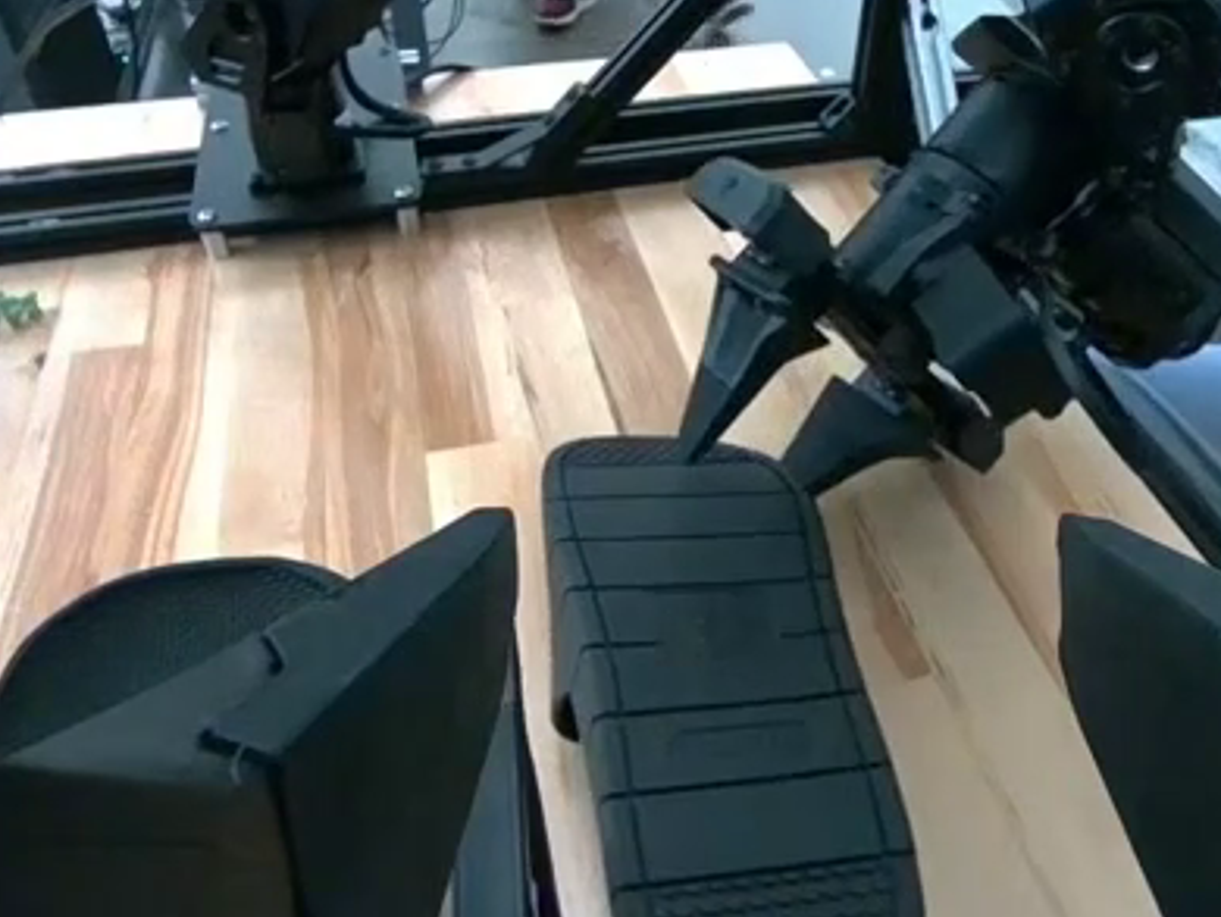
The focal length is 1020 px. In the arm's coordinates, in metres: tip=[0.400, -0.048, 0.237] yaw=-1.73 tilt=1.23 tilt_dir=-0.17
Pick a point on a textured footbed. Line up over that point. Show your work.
Textured footbed: at (756, 837)
Spot straight below the gripper: below the image
Offset right in the image ≈ 0.008 m
Offset up in the image ≈ 0.078 m
Image right, in the arm's axes = (cos(yaw), sin(yaw)) = (cos(-1.73), sin(-1.73)) = (-0.159, -0.987)
Image up, in the arm's axes = (-sin(yaw), cos(yaw)) = (0.987, -0.159)
Move = offset right × image right + offset up × image up = 0.008 × (-0.159, -0.987) + 0.078 × (0.987, -0.159) = (0.076, -0.020) m
Target = tip + move = (0.400, -0.048) + (0.076, -0.020) = (0.476, -0.068) m
Length of the move = √(0.076² + (-0.020)²) = 0.079 m
Lined up before the move (within 0.02 m)? 0.079 ≥ 0.02, so no
